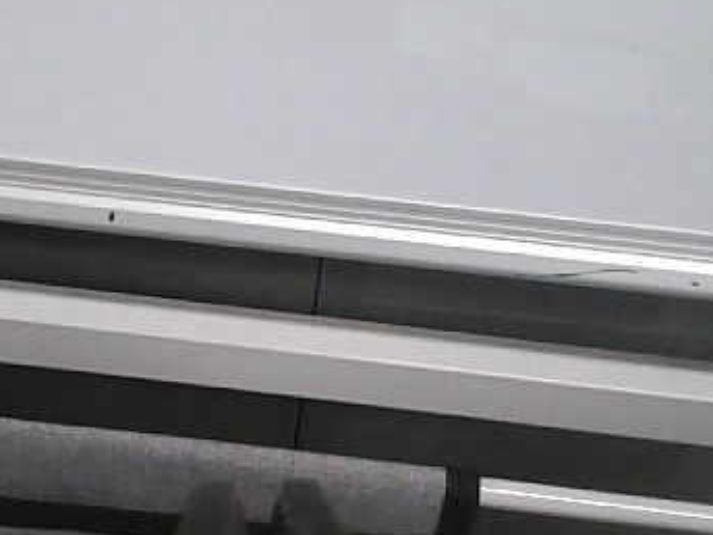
Given 600 millimeters, is the spot at pixel (440, 13) nearer the camera than that? Return JSON.
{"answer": true}
The spot at pixel (467, 372) to the spot at pixel (676, 502), how far? [millimeters] Return JSON.
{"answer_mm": 100}
How much distance lies between the spot at pixel (413, 307) and the spot at pixel (440, 13), point to point? [millimeters] Return JSON.
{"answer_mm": 97}
Quick one: depth of the spot at pixel (676, 502)? [millimeters] Return JSON.
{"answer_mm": 366}
